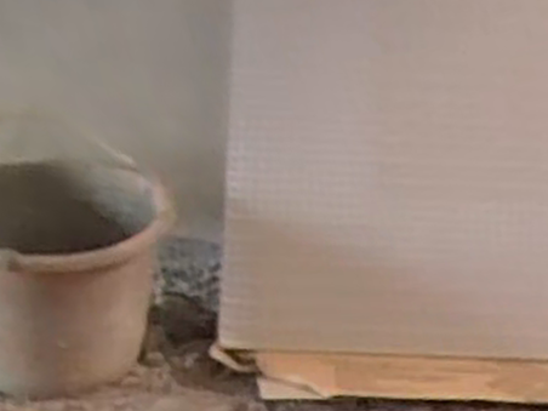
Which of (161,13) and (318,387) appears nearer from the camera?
(318,387)

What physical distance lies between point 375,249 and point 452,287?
100mm

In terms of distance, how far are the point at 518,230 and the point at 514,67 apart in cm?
19.3

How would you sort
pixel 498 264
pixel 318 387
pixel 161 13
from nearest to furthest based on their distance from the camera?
pixel 318 387, pixel 498 264, pixel 161 13

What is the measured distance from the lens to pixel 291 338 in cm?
111.5

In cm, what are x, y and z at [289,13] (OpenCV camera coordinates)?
(2.3, -28.8, 144.6)

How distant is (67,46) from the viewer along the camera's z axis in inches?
54.49

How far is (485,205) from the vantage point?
1.121m

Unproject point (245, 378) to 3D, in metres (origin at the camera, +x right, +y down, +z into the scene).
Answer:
(-0.032, 0.194, 1.088)

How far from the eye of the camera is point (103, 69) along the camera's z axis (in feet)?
4.683

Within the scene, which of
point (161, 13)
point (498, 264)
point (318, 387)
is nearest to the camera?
point (318, 387)

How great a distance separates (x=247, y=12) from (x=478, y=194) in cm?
48.2

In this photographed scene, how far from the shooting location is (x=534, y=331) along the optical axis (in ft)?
3.677

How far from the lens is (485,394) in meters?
1.024

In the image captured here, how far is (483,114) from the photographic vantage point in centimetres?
113.2

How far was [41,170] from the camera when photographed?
1147 millimetres

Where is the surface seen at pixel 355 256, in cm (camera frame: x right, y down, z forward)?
(9.6, 5.9, 112.4)

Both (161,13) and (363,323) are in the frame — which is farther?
(161,13)

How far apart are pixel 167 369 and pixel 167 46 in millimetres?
530

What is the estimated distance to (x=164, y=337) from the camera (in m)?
1.173

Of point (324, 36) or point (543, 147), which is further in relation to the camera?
point (324, 36)

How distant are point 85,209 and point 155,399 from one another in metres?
0.260
